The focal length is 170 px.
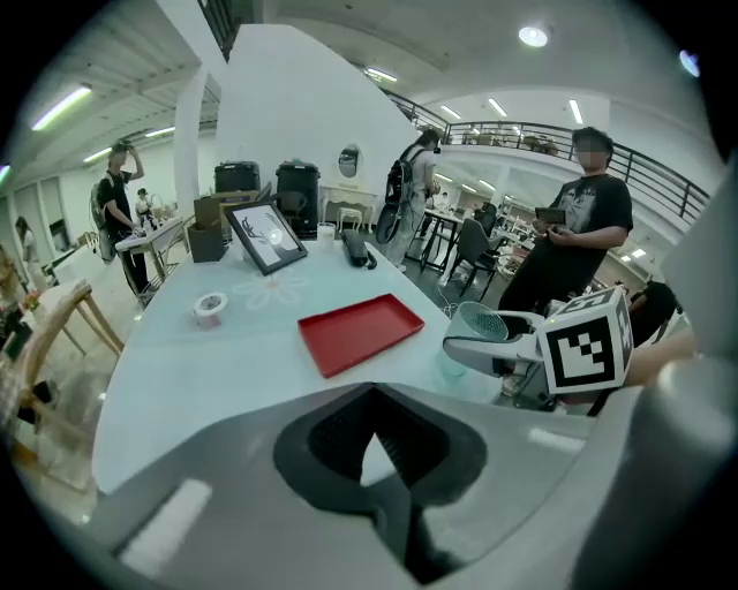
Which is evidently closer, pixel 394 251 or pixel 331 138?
pixel 394 251

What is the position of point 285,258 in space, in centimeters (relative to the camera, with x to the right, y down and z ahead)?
(-21.4, -9.6, 40.7)

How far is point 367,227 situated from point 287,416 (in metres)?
3.344

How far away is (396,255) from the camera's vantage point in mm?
1931

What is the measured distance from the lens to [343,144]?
7.522ft

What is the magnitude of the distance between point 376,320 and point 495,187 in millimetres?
4976

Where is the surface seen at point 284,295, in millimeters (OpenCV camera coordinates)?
(-169, -3, 320)

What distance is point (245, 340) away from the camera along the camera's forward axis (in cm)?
22.2

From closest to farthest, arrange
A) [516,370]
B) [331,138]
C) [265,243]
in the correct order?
[516,370] < [265,243] < [331,138]

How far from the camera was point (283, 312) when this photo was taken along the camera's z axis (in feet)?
0.930

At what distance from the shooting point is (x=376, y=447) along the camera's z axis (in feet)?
0.481

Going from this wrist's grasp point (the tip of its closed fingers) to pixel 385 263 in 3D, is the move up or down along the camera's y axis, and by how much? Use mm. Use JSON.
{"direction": "up", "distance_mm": 156}

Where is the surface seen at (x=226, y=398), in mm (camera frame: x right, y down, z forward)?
(-168, 118, 151)

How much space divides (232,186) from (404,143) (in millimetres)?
3002

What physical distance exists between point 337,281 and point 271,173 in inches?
111.53

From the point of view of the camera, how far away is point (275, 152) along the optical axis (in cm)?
192.8

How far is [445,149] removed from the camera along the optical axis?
348.8cm

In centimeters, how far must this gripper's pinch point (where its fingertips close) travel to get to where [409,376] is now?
13.9

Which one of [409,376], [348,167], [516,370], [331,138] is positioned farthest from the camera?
[348,167]

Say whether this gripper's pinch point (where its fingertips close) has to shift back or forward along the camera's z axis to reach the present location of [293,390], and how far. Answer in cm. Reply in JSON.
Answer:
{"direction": "forward", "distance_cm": 7.4}

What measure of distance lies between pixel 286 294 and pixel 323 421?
12.06 inches

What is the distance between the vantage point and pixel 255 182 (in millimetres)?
1708

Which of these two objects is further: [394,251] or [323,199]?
[323,199]

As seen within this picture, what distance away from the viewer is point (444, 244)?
9.507 ft

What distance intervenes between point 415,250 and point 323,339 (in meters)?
2.707

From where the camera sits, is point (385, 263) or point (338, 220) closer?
point (385, 263)

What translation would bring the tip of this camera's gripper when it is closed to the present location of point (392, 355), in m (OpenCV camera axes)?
(0.025, 0.035, 0.144)
